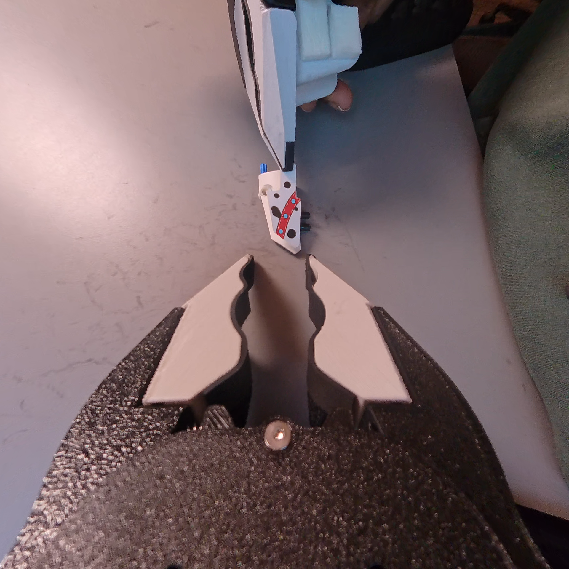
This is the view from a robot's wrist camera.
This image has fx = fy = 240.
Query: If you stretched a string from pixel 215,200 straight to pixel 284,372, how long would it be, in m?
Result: My estimate is 0.121 metres.
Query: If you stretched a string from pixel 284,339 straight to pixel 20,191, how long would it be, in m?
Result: My estimate is 0.188 metres.
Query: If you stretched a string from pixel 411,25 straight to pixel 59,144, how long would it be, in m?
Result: My estimate is 0.289 metres.
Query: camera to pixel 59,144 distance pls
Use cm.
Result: The depth is 15.9 centimetres.
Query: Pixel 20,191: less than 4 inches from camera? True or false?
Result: False
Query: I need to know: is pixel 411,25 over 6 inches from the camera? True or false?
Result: True
